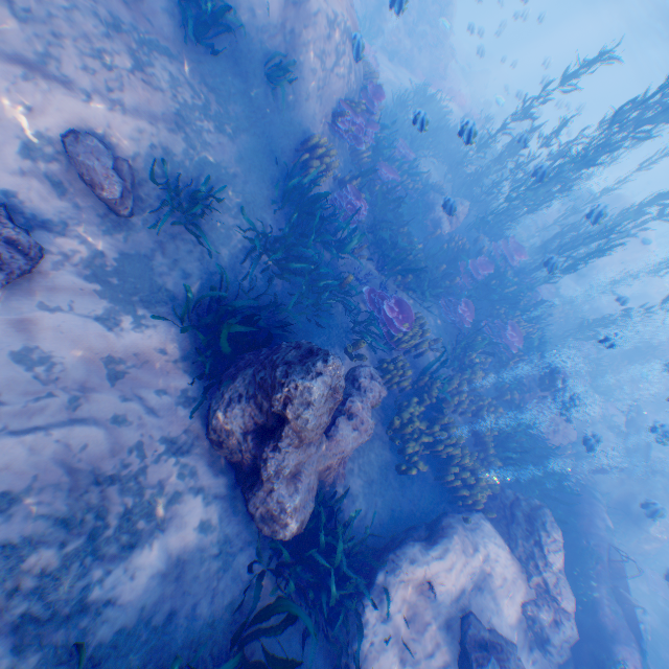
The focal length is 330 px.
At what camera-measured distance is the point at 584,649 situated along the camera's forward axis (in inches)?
293

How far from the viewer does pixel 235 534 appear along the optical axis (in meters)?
4.78

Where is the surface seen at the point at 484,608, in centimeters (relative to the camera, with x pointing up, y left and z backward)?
(-542, -296, -661)

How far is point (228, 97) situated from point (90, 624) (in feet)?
29.6

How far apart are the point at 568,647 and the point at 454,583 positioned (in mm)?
4669

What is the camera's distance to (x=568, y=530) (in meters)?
9.72

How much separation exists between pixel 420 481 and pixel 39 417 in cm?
715

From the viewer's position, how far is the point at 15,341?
405 centimetres

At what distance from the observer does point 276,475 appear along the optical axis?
460cm

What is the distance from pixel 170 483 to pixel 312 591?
2.62 metres

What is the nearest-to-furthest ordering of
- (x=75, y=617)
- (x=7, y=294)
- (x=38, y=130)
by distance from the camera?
(x=75, y=617) → (x=7, y=294) → (x=38, y=130)

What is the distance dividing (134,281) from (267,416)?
3.23 metres

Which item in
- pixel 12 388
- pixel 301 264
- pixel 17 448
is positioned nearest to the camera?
pixel 17 448

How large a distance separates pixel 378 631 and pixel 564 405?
24.9 ft

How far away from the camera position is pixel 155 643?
3.60 m

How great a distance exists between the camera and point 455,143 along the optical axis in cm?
1809

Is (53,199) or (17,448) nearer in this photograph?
(17,448)

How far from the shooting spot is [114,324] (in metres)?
5.07

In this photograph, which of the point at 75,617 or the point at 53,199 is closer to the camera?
the point at 75,617

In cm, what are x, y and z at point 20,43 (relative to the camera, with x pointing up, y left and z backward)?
(408, 440, -468)

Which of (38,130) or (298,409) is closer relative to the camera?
(298,409)

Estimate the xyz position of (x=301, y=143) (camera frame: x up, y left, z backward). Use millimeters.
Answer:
(4968, 857, -8711)

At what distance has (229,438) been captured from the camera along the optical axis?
4891 millimetres
